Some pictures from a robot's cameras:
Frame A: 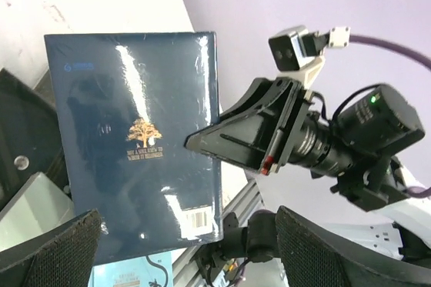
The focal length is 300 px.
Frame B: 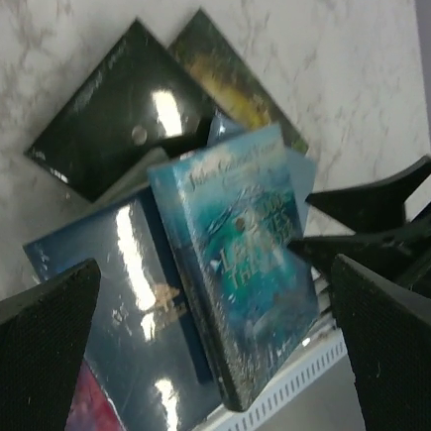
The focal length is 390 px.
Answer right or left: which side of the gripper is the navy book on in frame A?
left
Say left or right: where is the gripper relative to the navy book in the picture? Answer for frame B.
right
